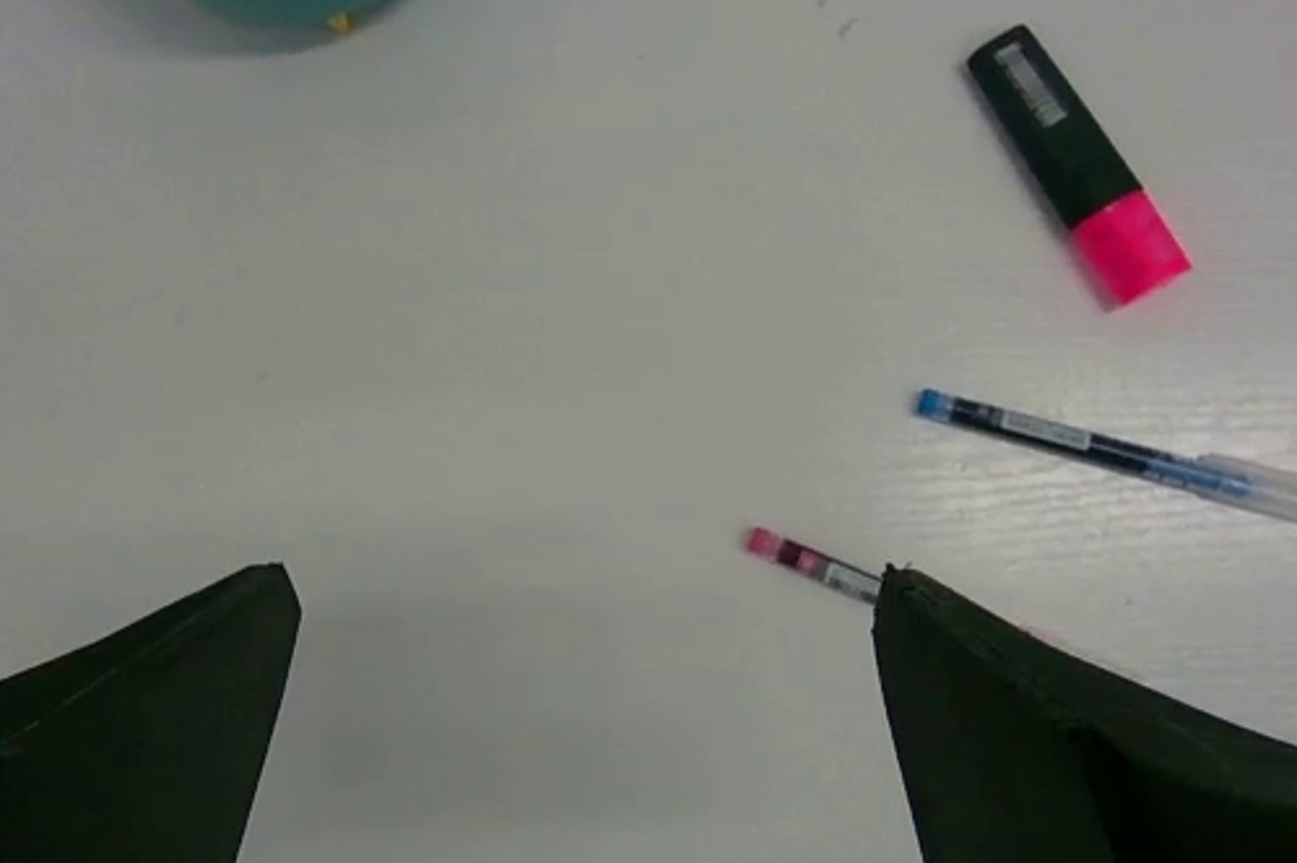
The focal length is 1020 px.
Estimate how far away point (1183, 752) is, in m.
0.078
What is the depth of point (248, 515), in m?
0.396
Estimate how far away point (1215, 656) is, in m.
0.343
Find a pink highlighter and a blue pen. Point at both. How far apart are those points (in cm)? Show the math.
Pink highlighter: pixel (1126, 245), depth ≈ 34.3 cm
Blue pen: pixel (1290, 497), depth ≈ 34.0 cm
Offset in the image plane ≈ 10.1 cm
Depth offset = 34.3 − 34.0 = 0.3 cm
Total distance = √(offset in the image plane² + depth offset²) = √(10.1² + 0.3²) = 10.1 cm
